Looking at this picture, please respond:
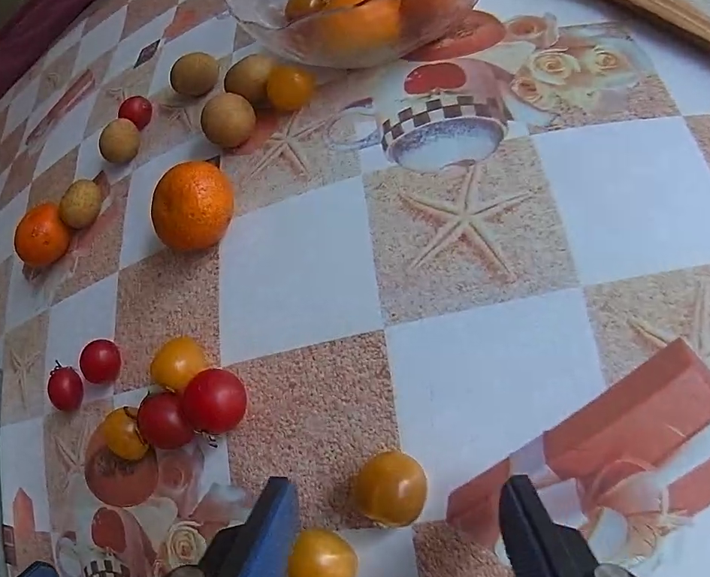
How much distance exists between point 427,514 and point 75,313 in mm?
205

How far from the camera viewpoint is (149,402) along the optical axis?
0.506 ft

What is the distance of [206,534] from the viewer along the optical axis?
0.149 meters

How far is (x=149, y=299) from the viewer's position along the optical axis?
198 millimetres

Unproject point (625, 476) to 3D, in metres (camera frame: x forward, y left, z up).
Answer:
(0.109, -0.078, -0.052)

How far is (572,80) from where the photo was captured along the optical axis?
0.530 feet

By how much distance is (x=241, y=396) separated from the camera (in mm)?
152

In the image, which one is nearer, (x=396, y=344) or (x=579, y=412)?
(x=579, y=412)

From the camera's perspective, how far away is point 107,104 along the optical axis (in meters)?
0.286

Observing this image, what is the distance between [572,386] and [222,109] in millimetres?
178

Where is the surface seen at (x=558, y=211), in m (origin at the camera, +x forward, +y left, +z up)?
(0.145, -0.068, 0.028)

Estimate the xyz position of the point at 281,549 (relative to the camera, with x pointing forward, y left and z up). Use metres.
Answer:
(0.095, 0.019, -0.060)

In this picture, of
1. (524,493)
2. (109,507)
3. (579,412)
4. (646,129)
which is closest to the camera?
(524,493)

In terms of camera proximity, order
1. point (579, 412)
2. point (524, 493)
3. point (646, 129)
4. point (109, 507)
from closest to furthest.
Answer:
point (524, 493), point (579, 412), point (646, 129), point (109, 507)

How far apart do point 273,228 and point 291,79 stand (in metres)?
0.070

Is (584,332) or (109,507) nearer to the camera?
(584,332)

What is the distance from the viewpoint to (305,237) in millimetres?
176

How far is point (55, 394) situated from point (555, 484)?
0.702ft

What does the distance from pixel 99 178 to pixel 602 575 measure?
30.4cm

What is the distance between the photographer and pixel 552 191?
148 mm

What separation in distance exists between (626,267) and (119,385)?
8.22 inches

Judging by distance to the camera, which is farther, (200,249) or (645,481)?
(200,249)

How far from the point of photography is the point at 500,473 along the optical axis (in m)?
0.123
